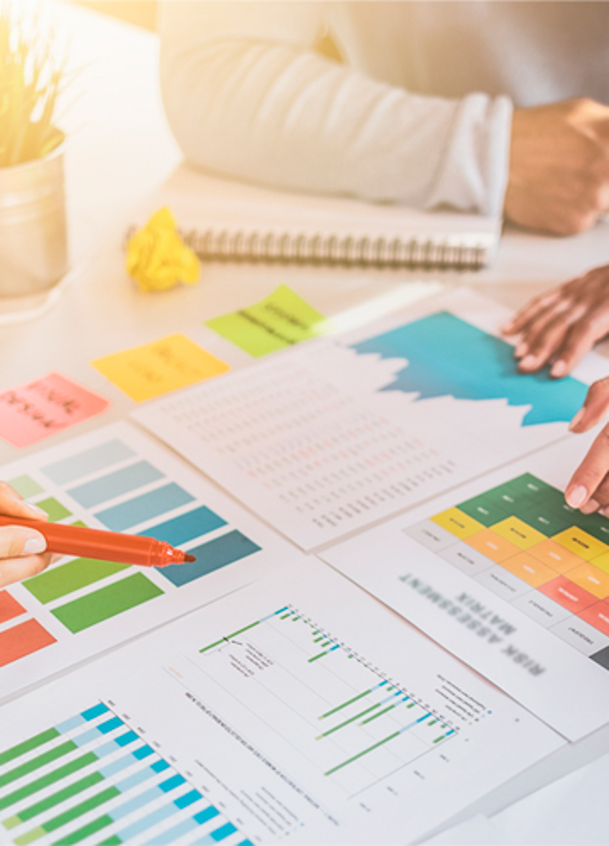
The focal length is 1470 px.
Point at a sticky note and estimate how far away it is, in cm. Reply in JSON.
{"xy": [159, 368], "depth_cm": 87.5}
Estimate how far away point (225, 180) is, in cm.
106.0
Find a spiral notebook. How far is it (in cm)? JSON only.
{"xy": [317, 227], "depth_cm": 98.6}
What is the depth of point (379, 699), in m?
0.669
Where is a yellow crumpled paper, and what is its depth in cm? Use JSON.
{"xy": [161, 256], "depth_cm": 93.2}
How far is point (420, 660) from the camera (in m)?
0.686
